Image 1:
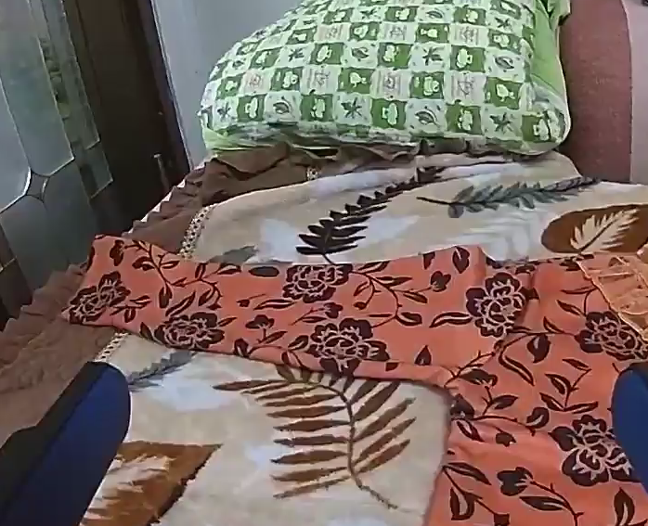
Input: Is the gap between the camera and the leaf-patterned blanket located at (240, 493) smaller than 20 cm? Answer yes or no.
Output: No.
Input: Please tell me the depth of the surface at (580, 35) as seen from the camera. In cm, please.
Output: 72.3
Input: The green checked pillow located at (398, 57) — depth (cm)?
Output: 69.5
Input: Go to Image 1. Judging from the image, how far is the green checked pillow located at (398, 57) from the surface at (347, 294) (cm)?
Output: 33.1
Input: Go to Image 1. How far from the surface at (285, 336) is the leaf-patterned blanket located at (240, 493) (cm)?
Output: 16.9
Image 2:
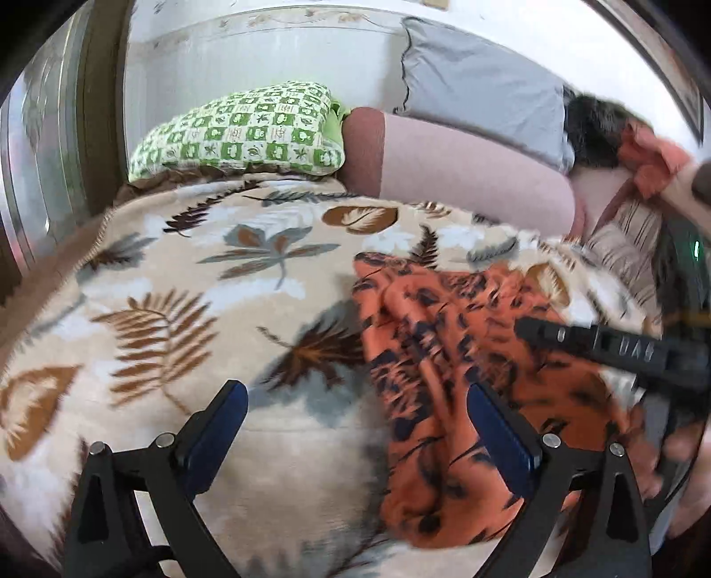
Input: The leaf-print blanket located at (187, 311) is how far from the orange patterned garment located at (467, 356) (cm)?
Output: 24.5
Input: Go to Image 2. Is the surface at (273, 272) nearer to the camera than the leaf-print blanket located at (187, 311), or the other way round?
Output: leaf-print blanket located at (187, 311)
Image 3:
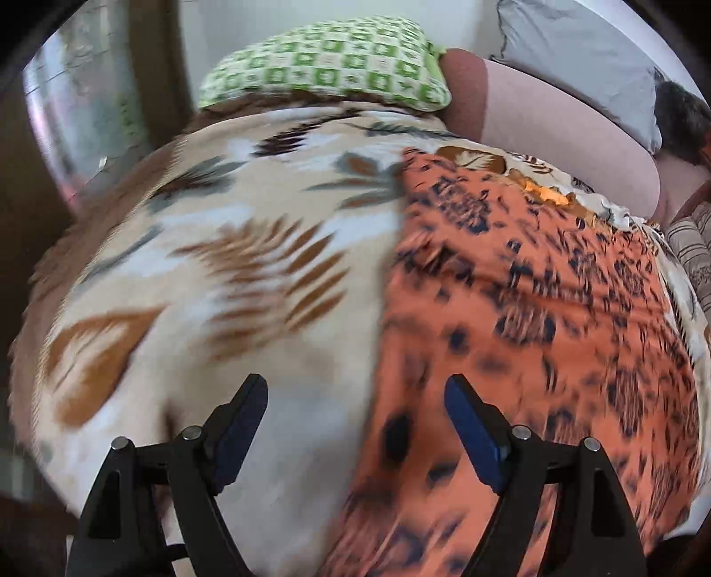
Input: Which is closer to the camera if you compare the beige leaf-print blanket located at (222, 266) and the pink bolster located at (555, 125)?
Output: beige leaf-print blanket
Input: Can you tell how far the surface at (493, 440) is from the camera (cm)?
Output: 6.7
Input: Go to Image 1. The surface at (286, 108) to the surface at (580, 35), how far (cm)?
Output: 44.1
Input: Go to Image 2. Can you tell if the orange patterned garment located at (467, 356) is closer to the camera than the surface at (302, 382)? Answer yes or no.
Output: Yes.
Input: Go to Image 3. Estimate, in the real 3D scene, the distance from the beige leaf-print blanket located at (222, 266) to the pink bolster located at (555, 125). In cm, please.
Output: 69.8
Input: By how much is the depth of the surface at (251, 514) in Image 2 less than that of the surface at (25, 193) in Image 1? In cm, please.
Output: 79.6
